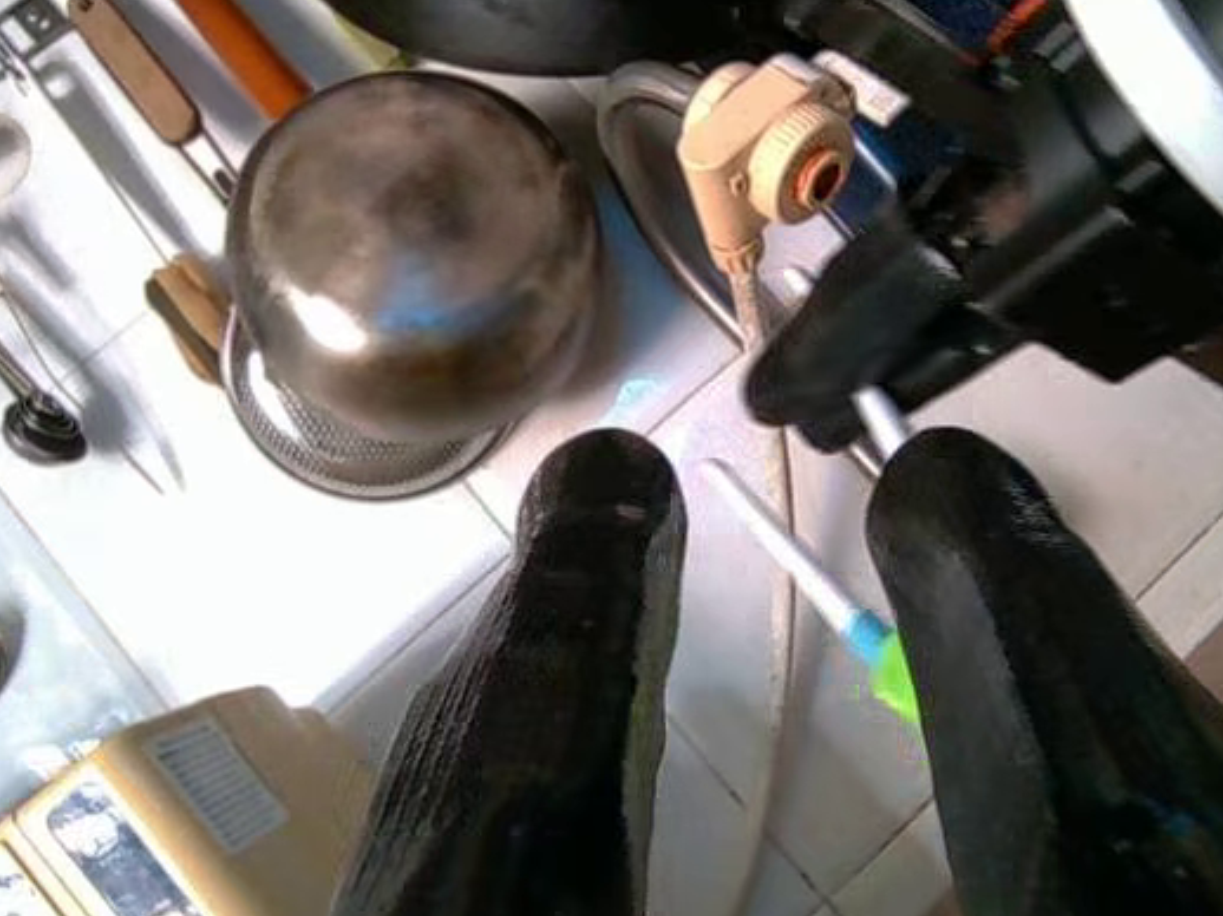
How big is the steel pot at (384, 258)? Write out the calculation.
Physical size ≈ 16.4 cm
Opposite edges: (227, 258), (600, 258)
Size in the image = 600 − 227 = 373 px
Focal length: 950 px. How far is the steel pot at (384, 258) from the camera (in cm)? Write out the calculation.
Depth = focal length × physical size / size in the image = 950 × 16.4 / 373 = 41.8 cm
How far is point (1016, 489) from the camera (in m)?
0.09
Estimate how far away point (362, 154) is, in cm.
41.6
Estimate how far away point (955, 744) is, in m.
0.08
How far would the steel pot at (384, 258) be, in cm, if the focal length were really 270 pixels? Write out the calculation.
Depth = focal length × physical size / size in the image = 270 × 16.4 / 373 = 11.9 cm
